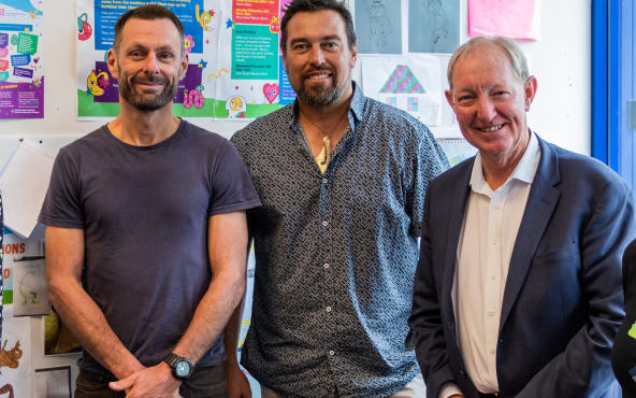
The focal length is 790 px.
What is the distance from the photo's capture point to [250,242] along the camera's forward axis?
8.27 ft

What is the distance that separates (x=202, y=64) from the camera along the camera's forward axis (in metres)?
2.60

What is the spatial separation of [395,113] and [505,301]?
78 cm

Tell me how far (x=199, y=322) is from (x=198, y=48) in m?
0.95

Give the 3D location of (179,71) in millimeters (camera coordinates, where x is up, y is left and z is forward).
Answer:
(359, 389, 2243)

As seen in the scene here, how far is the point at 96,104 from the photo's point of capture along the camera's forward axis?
2494 mm

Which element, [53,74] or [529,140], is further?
[53,74]

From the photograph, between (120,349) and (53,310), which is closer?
(120,349)

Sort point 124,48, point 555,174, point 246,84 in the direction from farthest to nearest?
point 246,84, point 124,48, point 555,174

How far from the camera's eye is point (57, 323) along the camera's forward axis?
248 cm

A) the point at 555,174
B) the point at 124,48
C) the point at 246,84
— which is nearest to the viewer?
the point at 555,174

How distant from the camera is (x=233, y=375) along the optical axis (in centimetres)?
238

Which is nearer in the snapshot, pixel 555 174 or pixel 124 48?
pixel 555 174

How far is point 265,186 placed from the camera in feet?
7.44

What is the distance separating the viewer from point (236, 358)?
2403mm

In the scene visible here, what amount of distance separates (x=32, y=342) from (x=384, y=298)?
1.10m

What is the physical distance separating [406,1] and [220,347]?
1367 millimetres

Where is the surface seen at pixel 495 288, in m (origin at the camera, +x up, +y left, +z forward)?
(-0.21, -0.41, 1.82)

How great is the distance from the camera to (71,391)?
2.49 meters

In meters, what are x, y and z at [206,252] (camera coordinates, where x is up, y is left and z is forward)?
(-0.15, 0.31, 2.21)

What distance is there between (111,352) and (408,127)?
104cm

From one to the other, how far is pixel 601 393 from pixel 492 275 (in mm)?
347

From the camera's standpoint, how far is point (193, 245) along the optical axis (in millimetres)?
2165
